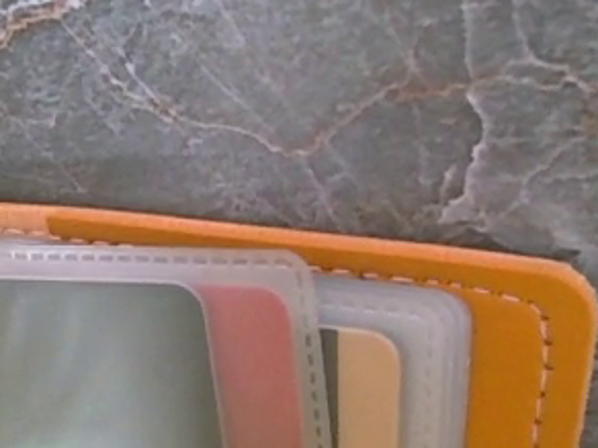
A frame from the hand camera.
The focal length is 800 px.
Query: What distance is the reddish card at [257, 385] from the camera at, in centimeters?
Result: 8.1 cm
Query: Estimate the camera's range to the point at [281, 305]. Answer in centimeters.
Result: 7.7 cm
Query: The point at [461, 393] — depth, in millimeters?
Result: 76 mm
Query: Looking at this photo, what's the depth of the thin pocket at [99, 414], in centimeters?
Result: 8.8 cm
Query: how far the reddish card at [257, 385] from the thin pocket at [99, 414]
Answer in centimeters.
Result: 2.0 cm
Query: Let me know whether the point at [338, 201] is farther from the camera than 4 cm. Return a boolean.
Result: True
